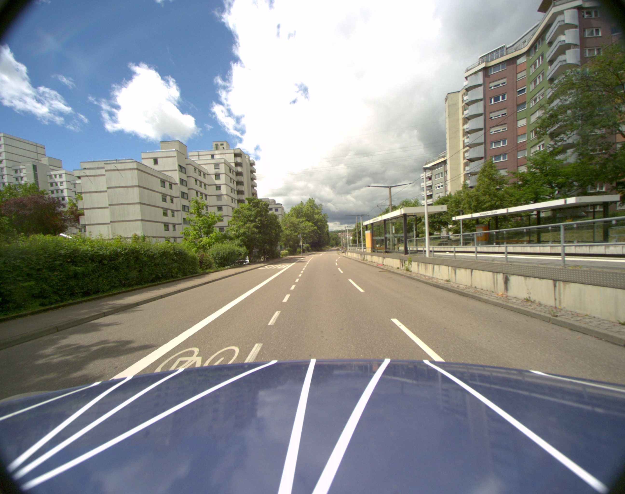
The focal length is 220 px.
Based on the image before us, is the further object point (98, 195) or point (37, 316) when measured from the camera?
point (98, 195)

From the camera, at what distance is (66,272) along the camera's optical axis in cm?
671

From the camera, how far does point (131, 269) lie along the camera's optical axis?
361 inches

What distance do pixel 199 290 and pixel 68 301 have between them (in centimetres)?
387

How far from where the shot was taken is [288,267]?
19.5m

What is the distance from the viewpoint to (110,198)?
35.8 metres

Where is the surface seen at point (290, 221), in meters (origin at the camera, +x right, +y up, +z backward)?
(-5.08, 6.13, -47.62)

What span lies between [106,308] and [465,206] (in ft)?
125

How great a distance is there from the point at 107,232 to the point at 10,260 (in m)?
43.2

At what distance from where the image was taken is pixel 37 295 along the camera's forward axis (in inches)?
234

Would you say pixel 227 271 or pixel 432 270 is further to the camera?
pixel 227 271

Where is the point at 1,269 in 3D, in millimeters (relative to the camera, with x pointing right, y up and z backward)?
(-7629, -477, -5358)

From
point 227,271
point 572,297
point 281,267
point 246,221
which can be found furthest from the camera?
point 246,221

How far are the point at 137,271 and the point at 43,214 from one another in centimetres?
4902

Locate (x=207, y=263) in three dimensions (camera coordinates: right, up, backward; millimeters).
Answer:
(-7618, -964, -15672)

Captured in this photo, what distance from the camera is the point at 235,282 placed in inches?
471

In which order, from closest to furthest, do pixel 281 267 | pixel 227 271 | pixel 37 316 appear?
pixel 37 316, pixel 227 271, pixel 281 267

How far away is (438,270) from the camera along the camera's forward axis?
884 centimetres

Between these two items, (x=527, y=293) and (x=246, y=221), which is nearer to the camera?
(x=527, y=293)

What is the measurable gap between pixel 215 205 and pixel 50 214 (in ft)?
95.7

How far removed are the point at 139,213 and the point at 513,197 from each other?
54646 mm

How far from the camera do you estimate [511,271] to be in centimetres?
548

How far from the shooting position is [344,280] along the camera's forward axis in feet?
36.7
